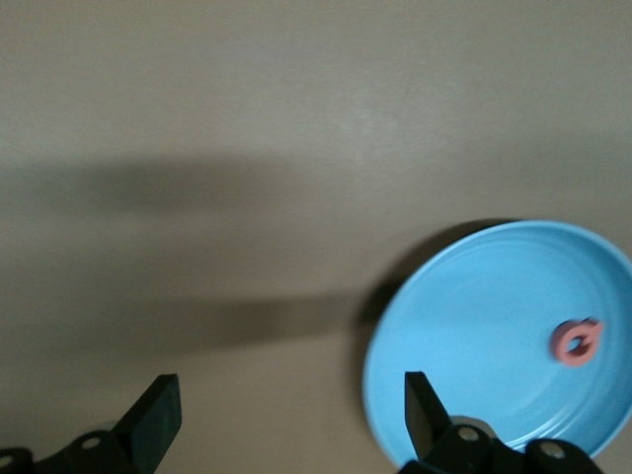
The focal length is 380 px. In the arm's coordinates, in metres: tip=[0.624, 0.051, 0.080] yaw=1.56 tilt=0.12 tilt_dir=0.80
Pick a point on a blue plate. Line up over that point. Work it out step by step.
Blue plate: pixel (505, 335)
Going straight down, the gripper lands at: (287, 305)
Error right in the picture ≈ 0.150 m
Error up in the picture ≈ -0.029 m
Picture right, in the arm's axes = (cos(yaw), sin(yaw)) = (cos(1.56), sin(1.56)) = (0.011, 1.000)
Picture up, in the arm's axes = (-sin(yaw), cos(yaw)) = (-1.000, 0.011)
Move = error right × picture right + error up × picture up = 0.150 × (0.011, 1.000) + (-0.029) × (-1.000, 0.011) = (0.031, 0.150) m
Target = tip + move = (0.624, 0.051) + (0.031, 0.150) = (0.655, 0.201) m
Length of the move = √(0.031² + 0.150²) = 0.153 m
Already lined up (within 0.02 m)? 0.153 ≥ 0.02, so no
